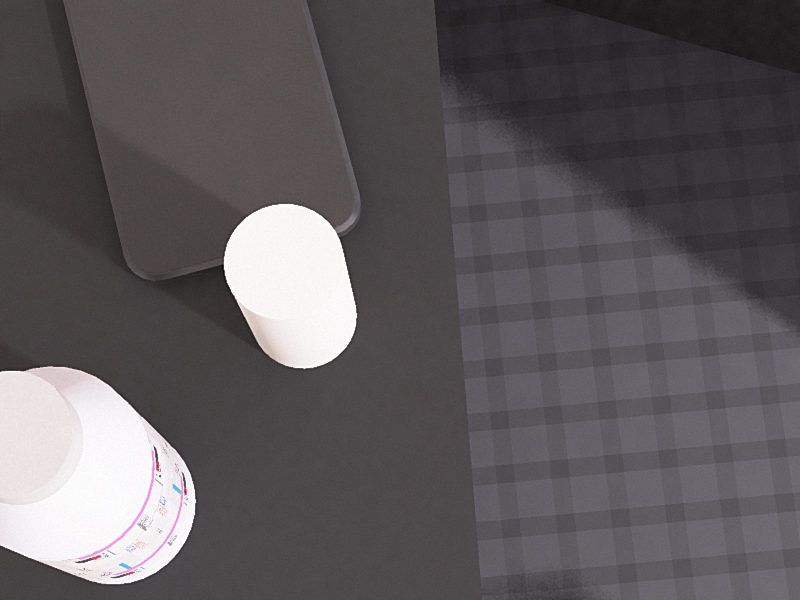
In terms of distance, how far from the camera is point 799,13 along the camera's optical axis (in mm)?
725

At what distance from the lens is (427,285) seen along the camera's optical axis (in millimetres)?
548

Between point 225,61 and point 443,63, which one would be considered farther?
point 443,63

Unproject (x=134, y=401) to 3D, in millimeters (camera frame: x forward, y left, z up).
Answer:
(542, 83, -32)

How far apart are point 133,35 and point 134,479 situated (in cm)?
18.0

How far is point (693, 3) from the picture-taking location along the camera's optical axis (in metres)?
0.747

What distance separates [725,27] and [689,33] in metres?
0.022

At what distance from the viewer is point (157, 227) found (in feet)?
1.793

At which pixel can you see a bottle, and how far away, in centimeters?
(87, 479), 42.3 centimeters

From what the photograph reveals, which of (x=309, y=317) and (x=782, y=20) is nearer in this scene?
(x=309, y=317)

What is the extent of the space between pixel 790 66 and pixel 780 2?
0.205 ft

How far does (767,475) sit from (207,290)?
302 mm

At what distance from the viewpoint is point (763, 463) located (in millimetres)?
744

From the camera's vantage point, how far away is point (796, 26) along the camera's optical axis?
73.8 cm

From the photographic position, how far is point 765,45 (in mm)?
765

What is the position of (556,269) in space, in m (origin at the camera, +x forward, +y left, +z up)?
(0.767, -0.069, 0.013)

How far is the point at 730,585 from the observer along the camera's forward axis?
73.3 cm

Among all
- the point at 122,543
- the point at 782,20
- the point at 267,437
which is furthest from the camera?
the point at 782,20
